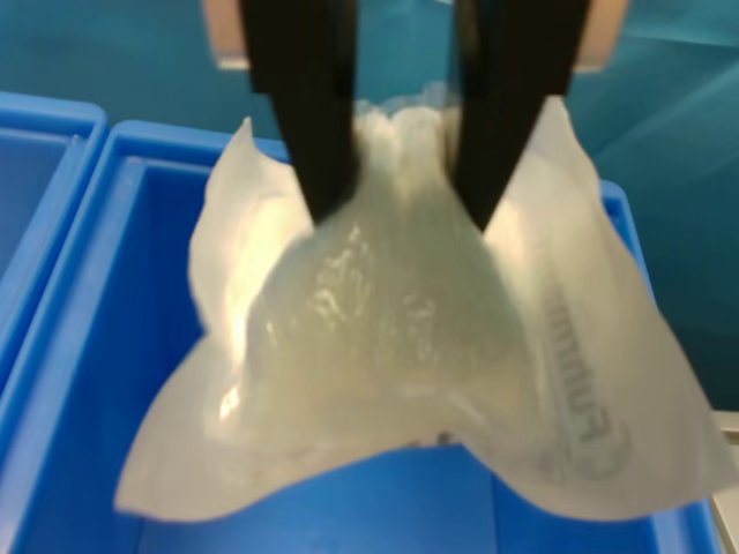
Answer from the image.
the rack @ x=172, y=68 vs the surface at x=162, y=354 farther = not visible
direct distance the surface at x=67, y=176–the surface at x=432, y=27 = 244 mm
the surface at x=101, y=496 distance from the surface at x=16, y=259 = 65 mm
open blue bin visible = yes
